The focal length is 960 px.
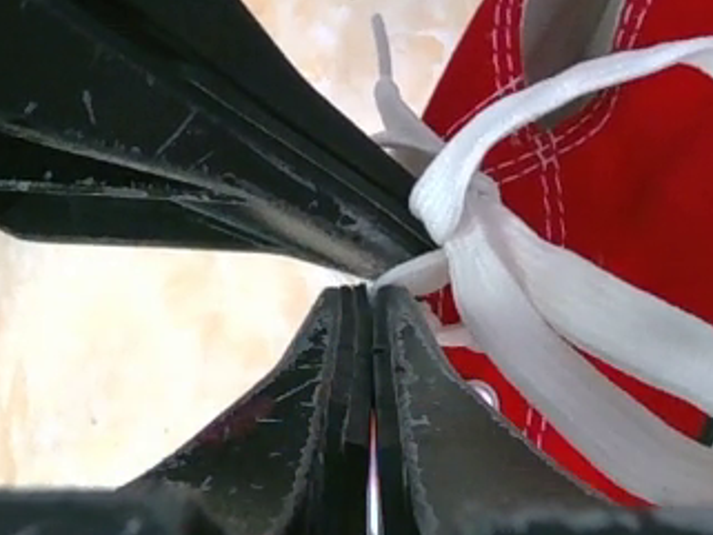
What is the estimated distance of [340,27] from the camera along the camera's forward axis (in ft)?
0.916

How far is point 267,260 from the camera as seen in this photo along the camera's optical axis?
0.286m

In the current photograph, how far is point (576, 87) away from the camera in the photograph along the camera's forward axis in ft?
0.460

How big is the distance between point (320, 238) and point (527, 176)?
0.116ft

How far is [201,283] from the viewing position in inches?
12.04

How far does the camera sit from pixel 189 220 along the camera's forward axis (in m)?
0.158

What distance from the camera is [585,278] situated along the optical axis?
133mm

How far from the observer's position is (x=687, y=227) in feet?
0.496

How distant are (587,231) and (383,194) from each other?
1.38 inches

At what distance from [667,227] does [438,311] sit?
0.040 metres

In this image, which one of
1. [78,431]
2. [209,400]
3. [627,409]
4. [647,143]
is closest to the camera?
[627,409]

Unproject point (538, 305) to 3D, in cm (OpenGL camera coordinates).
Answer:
(2.5, -0.5, -13.3)

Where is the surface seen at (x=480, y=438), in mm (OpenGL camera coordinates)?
(11, -15, -89)

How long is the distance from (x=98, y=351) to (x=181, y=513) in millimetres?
315

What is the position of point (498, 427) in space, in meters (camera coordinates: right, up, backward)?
(0.014, -0.015, -0.093)

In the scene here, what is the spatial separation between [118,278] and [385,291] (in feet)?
0.705

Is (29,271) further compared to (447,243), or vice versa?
(29,271)

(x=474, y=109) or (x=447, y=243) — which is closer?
(x=447, y=243)

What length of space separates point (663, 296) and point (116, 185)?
0.087 meters

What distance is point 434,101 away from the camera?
0.553ft

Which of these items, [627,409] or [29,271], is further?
[29,271]

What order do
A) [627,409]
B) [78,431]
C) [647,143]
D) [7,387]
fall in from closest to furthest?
[627,409]
[647,143]
[78,431]
[7,387]

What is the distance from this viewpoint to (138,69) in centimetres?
12.1
